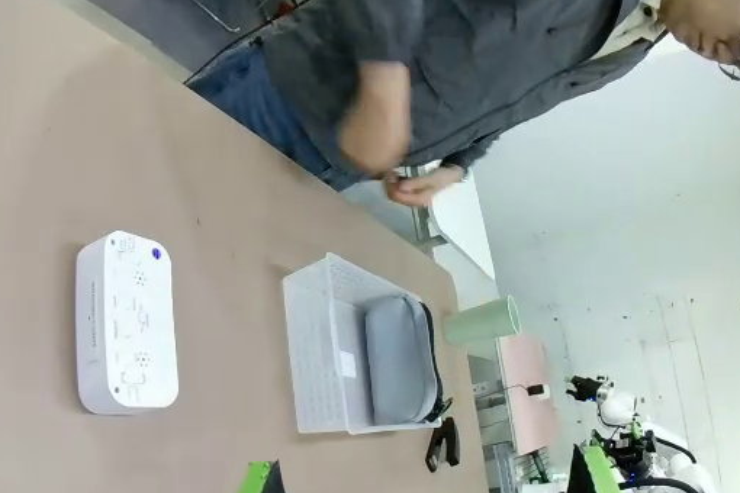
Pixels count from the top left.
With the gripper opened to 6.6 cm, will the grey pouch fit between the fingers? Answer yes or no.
no
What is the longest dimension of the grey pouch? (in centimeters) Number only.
19
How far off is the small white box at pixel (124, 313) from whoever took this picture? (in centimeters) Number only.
36
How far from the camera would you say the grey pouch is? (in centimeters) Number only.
78
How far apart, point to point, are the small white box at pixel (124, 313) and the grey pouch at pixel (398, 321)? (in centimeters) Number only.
47
